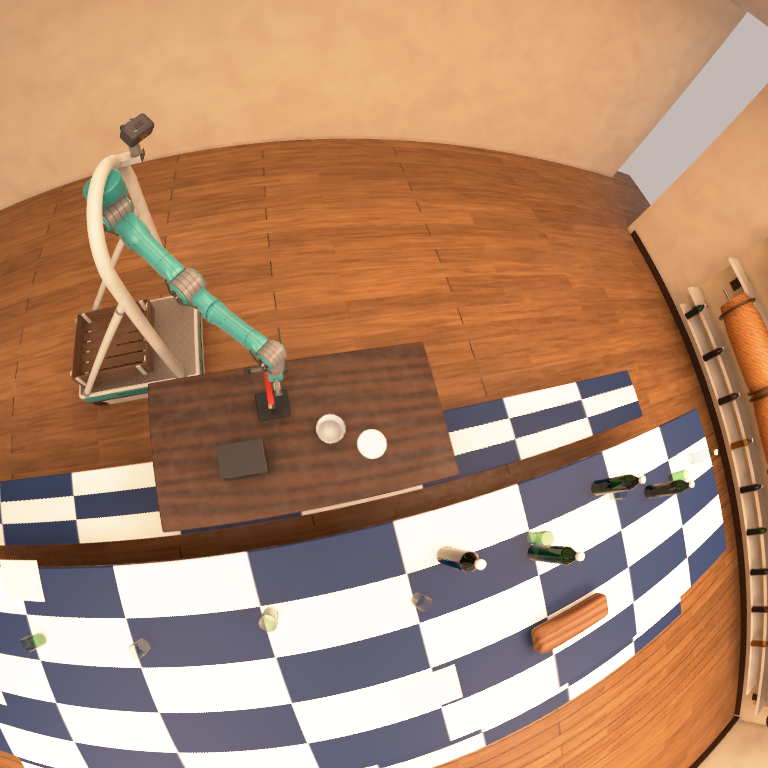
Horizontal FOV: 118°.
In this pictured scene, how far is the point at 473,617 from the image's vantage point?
50.21 inches

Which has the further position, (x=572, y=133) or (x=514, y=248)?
(x=572, y=133)

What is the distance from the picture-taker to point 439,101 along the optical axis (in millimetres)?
2891

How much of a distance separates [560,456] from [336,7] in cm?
383.7

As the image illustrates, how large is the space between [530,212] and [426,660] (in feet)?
12.474

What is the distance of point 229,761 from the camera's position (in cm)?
85.0

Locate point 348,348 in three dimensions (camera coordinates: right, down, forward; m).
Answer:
(-0.230, -0.230, 2.405)

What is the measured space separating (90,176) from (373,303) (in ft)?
10.410

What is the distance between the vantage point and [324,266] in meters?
2.579

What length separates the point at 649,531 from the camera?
61.79 inches

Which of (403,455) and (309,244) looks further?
(309,244)

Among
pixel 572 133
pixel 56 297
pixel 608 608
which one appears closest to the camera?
pixel 608 608

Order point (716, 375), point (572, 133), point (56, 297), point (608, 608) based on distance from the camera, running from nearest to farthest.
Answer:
point (608, 608), point (56, 297), point (716, 375), point (572, 133)

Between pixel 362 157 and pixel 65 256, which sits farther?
pixel 362 157

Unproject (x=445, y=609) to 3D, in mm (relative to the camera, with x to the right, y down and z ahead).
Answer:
(242, 886, 1269)

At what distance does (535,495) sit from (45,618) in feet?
7.316

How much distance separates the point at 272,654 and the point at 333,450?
2.750 ft

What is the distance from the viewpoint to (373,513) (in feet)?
6.865

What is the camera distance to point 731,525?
269.1 centimetres

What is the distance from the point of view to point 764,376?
198.8 cm

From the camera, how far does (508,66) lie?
251.2 centimetres

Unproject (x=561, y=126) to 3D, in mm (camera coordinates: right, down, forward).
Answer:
(2083, -3022, 3300)

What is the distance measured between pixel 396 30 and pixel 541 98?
1.783m
